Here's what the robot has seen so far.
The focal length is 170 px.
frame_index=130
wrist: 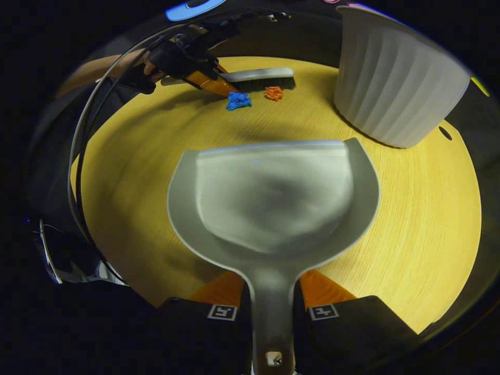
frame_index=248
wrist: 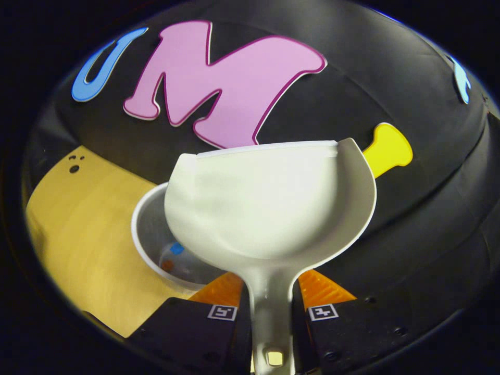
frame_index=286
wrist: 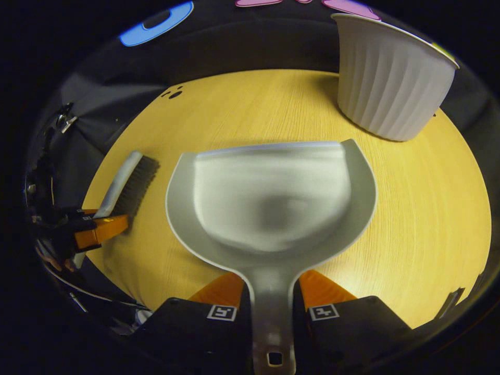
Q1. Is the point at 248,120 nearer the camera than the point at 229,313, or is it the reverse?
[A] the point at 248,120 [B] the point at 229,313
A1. B

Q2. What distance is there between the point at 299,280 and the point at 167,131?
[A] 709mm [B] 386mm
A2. B

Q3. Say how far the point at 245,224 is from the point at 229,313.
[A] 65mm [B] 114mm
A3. B

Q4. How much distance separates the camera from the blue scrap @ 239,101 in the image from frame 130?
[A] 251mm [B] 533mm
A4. A

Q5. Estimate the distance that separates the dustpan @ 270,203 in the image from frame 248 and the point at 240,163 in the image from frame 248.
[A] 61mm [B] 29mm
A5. A

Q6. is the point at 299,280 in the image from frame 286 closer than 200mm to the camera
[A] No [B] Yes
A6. B

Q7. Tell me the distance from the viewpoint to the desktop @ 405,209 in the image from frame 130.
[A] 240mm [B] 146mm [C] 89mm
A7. B

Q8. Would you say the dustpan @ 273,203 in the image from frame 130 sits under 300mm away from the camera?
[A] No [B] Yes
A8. B

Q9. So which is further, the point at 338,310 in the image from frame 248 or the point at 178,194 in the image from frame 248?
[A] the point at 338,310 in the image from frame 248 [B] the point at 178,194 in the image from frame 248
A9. B

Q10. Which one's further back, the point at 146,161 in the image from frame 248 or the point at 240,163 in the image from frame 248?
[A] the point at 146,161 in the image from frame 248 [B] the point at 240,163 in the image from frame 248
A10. A

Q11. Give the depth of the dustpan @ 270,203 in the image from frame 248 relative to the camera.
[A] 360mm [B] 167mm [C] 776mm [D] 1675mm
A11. B

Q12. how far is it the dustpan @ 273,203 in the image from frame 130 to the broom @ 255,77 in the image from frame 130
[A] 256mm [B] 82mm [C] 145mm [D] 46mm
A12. A

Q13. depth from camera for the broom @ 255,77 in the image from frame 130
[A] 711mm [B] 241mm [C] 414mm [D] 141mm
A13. B

